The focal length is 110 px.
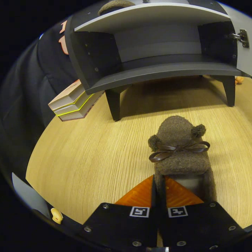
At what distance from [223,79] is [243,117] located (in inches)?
4.81

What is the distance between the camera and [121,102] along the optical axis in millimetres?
384

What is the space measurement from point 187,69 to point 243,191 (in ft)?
0.851

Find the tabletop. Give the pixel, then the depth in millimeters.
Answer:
(88,153), 256 millimeters

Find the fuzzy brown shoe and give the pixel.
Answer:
(181, 153)

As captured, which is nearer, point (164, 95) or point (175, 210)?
point (175, 210)

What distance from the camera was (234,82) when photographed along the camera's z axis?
16.2 centimetres

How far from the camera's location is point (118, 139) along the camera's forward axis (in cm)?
25.2

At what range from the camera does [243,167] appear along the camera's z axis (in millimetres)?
99

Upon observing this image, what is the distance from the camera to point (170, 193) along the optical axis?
0.083 meters

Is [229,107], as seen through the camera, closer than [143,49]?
Yes

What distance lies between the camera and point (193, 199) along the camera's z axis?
0.211 ft

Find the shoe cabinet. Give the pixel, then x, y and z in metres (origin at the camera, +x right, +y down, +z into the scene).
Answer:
(154, 49), at (0.080, -0.331, 0.330)

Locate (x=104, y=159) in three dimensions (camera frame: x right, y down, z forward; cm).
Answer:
(-4.6, 7.7, 22.3)

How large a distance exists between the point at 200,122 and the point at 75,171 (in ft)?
1.004

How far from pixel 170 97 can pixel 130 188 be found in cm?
28.7

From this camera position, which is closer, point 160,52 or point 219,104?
point 219,104

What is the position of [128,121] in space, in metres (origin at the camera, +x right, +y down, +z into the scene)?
(0.005, -0.013, 0.287)

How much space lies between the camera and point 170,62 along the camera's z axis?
0.712 ft

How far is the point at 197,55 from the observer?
0.270m
